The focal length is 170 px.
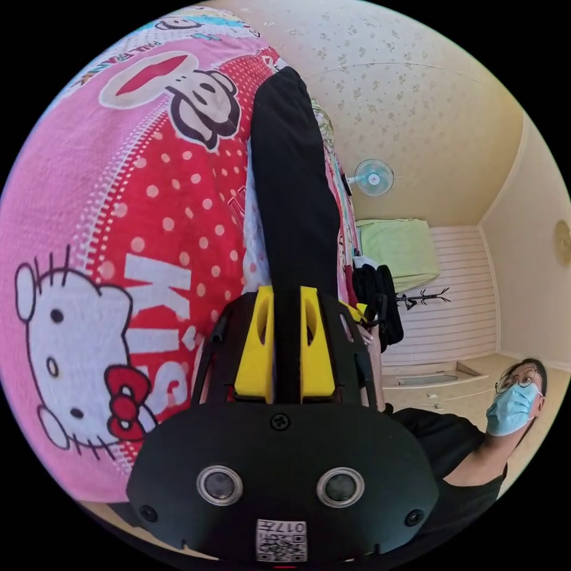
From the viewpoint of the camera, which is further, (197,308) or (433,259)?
(433,259)

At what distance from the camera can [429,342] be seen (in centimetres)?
210.8

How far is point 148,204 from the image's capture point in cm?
7.2

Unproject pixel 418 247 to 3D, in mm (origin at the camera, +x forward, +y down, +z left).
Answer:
(2088, -691, -2002)

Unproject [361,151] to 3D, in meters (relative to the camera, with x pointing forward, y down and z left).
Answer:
(1.252, -1.426, -0.743)

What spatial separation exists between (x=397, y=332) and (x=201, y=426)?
838mm

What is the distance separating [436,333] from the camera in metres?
2.06

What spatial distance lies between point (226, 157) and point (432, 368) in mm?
3335

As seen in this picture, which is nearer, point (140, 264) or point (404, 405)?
point (140, 264)

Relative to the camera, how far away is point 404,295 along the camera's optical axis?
7.770ft

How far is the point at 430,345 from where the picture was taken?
2095 millimetres

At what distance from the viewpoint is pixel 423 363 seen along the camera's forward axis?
6.970 ft

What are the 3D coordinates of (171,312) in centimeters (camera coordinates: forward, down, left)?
(8.5, 1.2, 6.9)

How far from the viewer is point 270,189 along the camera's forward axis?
194 millimetres

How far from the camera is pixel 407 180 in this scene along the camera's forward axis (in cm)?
147.1

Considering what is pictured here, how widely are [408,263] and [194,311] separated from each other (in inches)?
110.11

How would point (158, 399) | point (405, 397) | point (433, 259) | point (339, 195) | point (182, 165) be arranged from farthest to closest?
point (433, 259), point (405, 397), point (339, 195), point (182, 165), point (158, 399)

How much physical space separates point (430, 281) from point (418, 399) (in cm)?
179.8

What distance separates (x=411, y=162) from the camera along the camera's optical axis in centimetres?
121.1

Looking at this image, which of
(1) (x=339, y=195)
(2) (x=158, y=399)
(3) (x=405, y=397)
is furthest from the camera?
(3) (x=405, y=397)

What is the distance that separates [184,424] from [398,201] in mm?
2752

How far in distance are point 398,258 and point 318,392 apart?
2.74 meters

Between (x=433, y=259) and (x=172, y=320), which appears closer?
(x=172, y=320)
